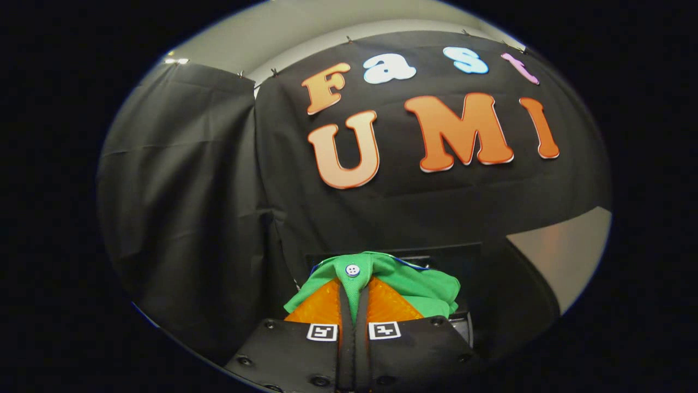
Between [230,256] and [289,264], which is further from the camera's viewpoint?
[289,264]

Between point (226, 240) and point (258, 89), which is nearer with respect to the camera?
point (226, 240)

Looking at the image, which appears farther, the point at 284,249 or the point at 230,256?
the point at 284,249

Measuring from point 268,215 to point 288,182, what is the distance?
0.586 ft

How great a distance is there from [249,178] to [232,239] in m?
0.284

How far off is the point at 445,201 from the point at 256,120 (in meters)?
0.878

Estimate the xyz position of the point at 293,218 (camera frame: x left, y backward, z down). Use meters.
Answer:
(0.247, -0.679, 0.088)

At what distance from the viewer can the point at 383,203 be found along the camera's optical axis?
0.543 m

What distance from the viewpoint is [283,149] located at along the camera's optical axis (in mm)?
669

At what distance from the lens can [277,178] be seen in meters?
0.676

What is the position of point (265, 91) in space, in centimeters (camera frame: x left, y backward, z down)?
(47.2, -66.6, -65.6)

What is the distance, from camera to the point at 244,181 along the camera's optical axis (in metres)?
0.595

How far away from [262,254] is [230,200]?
27.3 centimetres

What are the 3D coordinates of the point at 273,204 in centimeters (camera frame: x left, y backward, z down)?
(33.3, -67.3, 2.8)

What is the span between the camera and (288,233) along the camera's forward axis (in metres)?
0.674

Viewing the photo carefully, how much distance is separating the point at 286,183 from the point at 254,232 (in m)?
0.265

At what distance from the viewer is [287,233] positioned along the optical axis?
0.674 meters

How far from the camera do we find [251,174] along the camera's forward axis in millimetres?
628

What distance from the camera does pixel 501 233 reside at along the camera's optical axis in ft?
1.272

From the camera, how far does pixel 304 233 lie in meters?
0.670

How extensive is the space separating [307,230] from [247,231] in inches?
9.60
